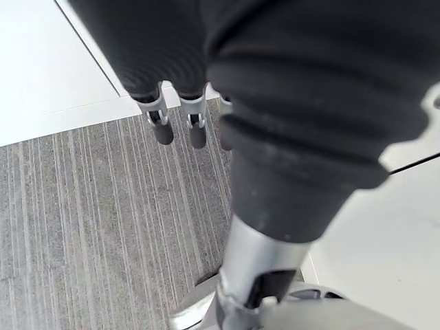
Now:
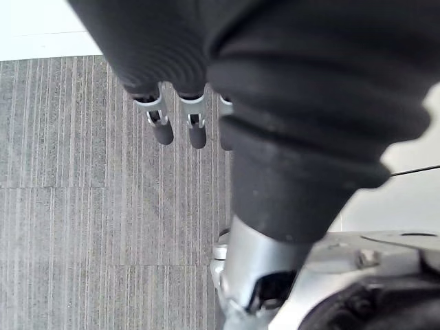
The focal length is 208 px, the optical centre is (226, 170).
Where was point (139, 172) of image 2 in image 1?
[99, 240]
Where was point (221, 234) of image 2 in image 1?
[196, 284]
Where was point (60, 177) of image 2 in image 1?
[17, 265]
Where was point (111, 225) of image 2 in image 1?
[77, 305]
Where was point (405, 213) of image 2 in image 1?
[348, 224]
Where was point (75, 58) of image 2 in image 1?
[20, 143]
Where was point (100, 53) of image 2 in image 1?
[46, 132]
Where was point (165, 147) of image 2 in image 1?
[122, 208]
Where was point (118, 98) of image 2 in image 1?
[68, 172]
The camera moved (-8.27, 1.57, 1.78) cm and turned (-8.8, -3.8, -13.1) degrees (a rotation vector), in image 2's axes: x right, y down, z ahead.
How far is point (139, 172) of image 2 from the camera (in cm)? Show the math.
In image 1: (99, 240)
Lens distortion: small
Without the rotation = (99, 240) rotated by (8.8, 3.8, 13.1) degrees = (112, 178)
Parallax in x = 112 − 139 = -27 px
Pixels from centre = 112 − 226 = -114 px
Depth = (focal length × move right − pixels from centre × move ahead) ÷ parallax = (208 × (-8.27) − (-114) × 1.78) ÷ (-27) = (-1720.16 − (-202.92)) ÷ (-27) = -1517.24 ÷ (-27) = 56.2 cm
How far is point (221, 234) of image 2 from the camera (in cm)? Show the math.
In image 1: (196, 284)
Lens distortion: small
Without the rotation = (196, 284) rotated by (8.8, 3.8, 13.1) degrees = (192, 237)
Parallax in x = 192 − 221 = -29 px
Pixels from centre = 192 − 226 = -34 px
Depth = (focal length × move right − pixels from centre × move ahead) ÷ parallax = (208 × (-8.27) − (-34) × 1.78) ÷ (-29) = (-1720.16 − (-60.52)) ÷ (-29) = -1659.64 ÷ (-29) = 57.2 cm
